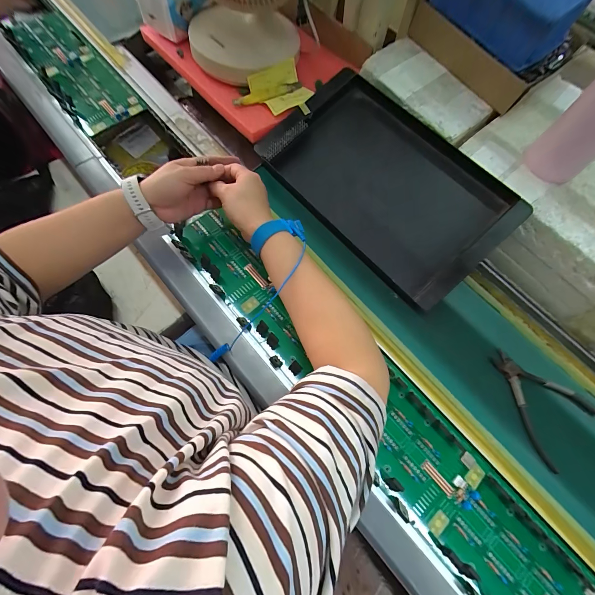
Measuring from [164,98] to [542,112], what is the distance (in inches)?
26.06

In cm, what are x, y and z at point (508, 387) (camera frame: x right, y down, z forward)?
(28.7, 12.2, 39.4)

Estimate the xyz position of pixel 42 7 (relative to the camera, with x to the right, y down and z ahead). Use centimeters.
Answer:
(-50.5, -57.4, 57.4)

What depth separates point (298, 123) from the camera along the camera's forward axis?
1.528ft

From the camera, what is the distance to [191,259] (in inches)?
16.79

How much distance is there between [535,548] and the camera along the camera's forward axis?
33.8cm

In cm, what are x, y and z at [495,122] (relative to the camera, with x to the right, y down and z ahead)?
(33.6, -29.8, 49.2)

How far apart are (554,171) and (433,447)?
1.462 ft

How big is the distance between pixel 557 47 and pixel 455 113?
7.45 inches

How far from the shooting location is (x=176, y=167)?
1.173 ft

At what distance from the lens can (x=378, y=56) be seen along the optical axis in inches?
19.60

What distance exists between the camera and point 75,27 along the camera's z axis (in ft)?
1.847

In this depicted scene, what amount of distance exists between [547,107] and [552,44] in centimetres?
8.8

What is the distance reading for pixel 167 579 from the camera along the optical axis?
11.5 centimetres

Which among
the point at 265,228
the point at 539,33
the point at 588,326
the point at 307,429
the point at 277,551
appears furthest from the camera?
the point at 588,326

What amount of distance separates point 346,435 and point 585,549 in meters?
0.363

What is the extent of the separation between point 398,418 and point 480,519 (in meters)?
0.140

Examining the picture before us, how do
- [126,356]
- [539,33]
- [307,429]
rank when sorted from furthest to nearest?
[539,33] → [126,356] → [307,429]

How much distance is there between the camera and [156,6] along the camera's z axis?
47.4cm

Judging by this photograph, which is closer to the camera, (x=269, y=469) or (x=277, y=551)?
(x=277, y=551)

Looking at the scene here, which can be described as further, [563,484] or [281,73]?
[281,73]

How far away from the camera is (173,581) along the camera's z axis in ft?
0.378

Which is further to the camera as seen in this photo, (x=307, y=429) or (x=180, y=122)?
(x=180, y=122)
